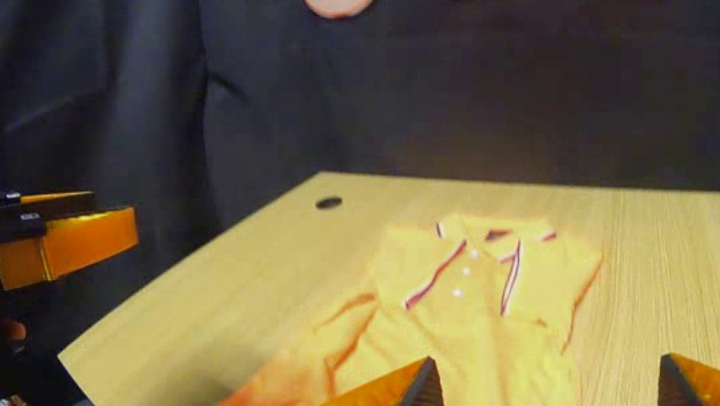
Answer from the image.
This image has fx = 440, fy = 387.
[request] What's the difference between how far the spot at (407, 137) is and how far the spot at (523, 106) is from the camera? Roughly is fine. Spell it out.
[reply] eighteen centimetres
[request] Depth reading at the spot at (347, 38)? Roughly is fine. Spell it out.
[reply] eighty centimetres
[request] depth of the spot at (519, 134)
Roughly is fine. Spell it out.
[reply] sixty-nine centimetres
[request] What's the depth to the spot at (264, 91)? Roughly is fine. Spell it out.
[reply] ninety-seven centimetres
[request] If I'm looking through this camera, how far away is the spot at (201, 212)? Roughly is fine. Spell it out.
[reply] one hundred four centimetres
[request] Need depth of the spot at (414, 243) from the camera. Roughly is fine. Spell it out.
[reply] sixty-one centimetres
[request] Give an estimate of the distance between the spot at (519, 134) and the spot at (347, 38). Roughly is fine. Spell it out.
[reply] forty centimetres
